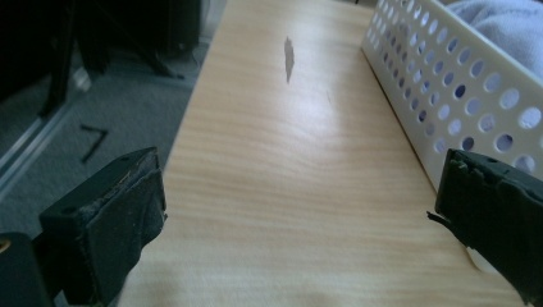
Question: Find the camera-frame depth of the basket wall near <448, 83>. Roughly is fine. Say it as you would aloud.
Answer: one hundred seventy-three millimetres

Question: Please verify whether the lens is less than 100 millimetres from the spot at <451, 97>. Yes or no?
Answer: no

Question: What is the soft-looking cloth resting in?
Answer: A white plastic basket.

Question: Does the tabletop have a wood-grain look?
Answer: Yes, the tabletop has a light wood-grain look.

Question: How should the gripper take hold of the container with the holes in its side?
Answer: Pinch its thin upper rim with one finger on each side, and lift gently so it doesn't tip.

